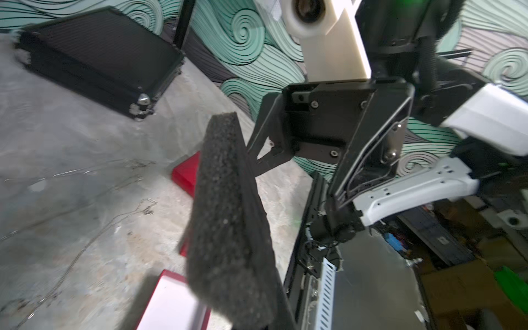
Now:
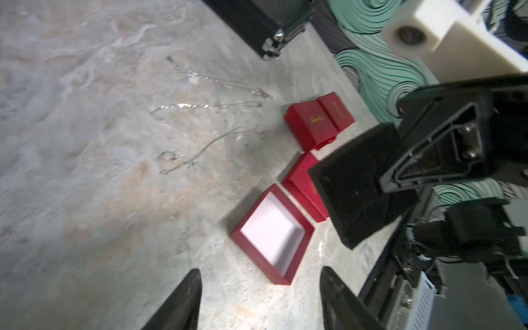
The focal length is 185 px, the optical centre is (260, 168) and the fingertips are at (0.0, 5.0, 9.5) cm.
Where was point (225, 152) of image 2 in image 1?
[101, 256]
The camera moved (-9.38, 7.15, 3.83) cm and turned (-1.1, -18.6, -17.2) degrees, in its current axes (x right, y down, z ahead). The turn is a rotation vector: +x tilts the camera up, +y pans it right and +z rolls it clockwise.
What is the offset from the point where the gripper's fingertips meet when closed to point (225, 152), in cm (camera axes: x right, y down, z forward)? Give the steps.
Match in image 1: (101, 256)
Lens distortion: small
Corrected for the turn = (101, 256) rotated by (1.1, 18.6, 17.2) degrees = (172, 202)
Shift in x = 172 - 225 = -53 px
Pixels from centre = 172 - 260 = -88 px
Depth = (focal length * move right - pixels from centre * move ahead) / shift = (185 * (-9.38) - (-88) * 3.83) / (-53) = (-1735.3 - (-337.04)) / (-53) = -1398.26 / (-53) = 26.4 cm
Right of the camera: about -5.1 cm
Down from the camera: about -2.1 cm
Offset = (right, down, depth) - fingertips = (-5.1, -2.1, 26.4) - (0.0, 5.0, 9.5) = (-5.1, -7.1, 16.9) cm
Would the fingertips close on that exact spot? no
